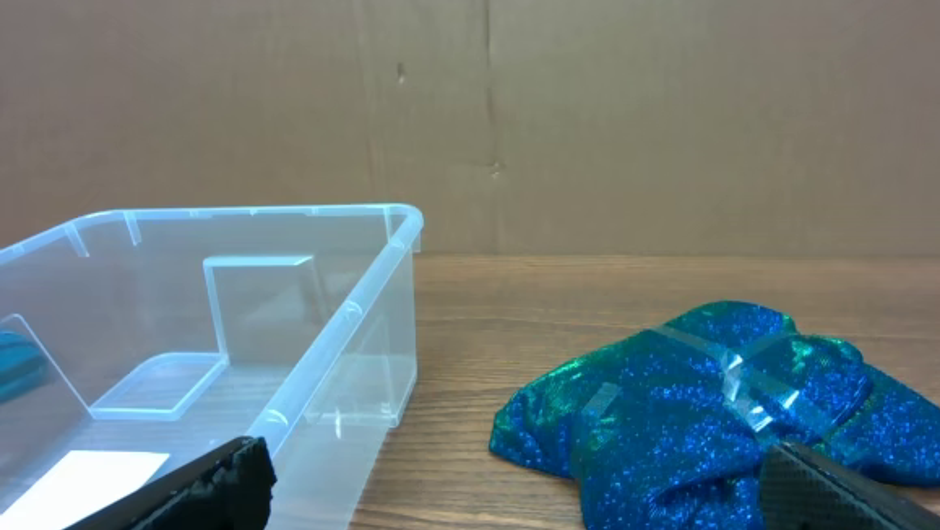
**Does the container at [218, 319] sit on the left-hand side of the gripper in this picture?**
yes

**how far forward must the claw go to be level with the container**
0.311 m

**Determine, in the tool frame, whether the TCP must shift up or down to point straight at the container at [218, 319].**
down

